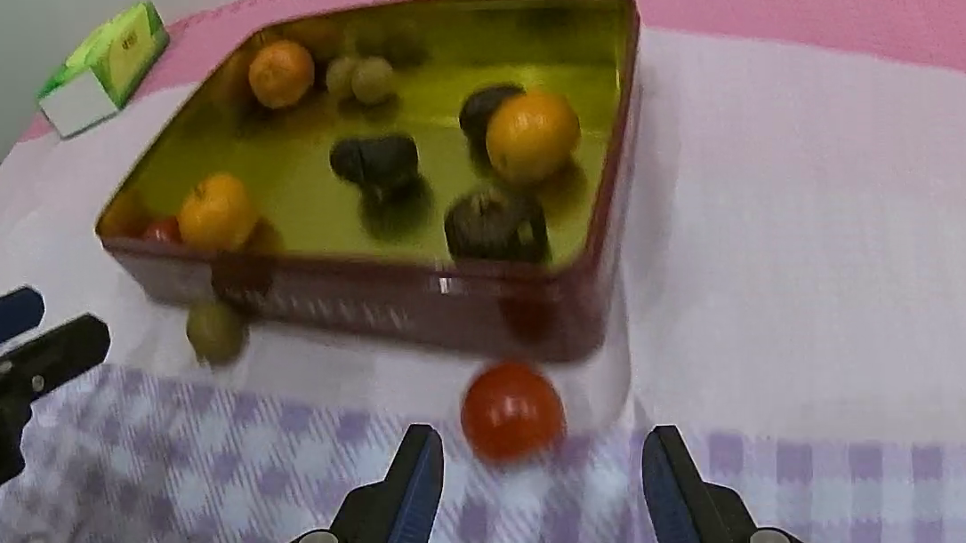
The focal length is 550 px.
Estimate the width of the round fruit at (532, 134): is it above 6 cm? Return a boolean.
false
Would the robot find the red tomato at (511, 411) narrow enough for its fingers, which open to 1 cm? Return a boolean.
false
Which 3D move takes the red tomato at (511, 411) to the round fruit at (532, 134), stated as camera left/right, up/down and forward/back distances?
0.5 cm right, 9.8 cm up and 6.0 cm forward
